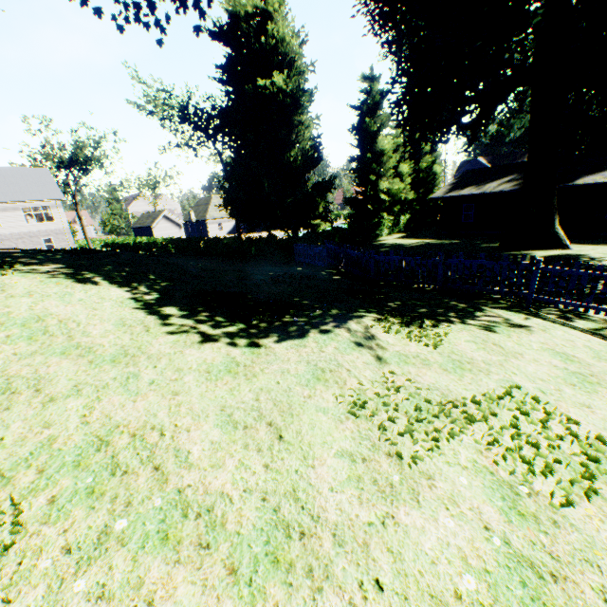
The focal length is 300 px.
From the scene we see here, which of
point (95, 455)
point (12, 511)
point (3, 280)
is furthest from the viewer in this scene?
point (3, 280)

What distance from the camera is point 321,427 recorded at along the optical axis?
12.0 ft

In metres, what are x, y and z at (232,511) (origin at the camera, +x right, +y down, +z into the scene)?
(-0.62, 1.83, 2.66)

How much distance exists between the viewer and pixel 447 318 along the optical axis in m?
7.28

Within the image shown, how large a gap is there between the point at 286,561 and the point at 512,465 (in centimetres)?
254

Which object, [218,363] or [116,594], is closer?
[116,594]

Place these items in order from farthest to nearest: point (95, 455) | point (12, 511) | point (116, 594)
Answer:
point (95, 455)
point (12, 511)
point (116, 594)

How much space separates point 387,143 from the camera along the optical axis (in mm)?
31641

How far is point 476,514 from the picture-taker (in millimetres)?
2705

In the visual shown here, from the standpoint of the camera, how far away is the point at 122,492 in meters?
2.74

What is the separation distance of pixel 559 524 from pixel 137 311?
302 inches

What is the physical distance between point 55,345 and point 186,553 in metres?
4.66

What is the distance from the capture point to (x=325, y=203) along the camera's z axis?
1240 inches

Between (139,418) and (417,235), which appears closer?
(139,418)

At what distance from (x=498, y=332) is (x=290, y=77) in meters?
31.2

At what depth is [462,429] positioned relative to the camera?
12.1 feet

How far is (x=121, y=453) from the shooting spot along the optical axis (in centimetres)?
318

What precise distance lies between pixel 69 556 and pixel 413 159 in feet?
149

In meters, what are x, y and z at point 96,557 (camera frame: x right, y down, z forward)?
(-1.54, 1.89, 2.26)

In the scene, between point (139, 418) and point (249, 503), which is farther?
point (139, 418)

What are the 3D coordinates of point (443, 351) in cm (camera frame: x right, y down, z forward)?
(258, 88, 561)

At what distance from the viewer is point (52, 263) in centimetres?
893

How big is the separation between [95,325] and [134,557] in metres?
5.05
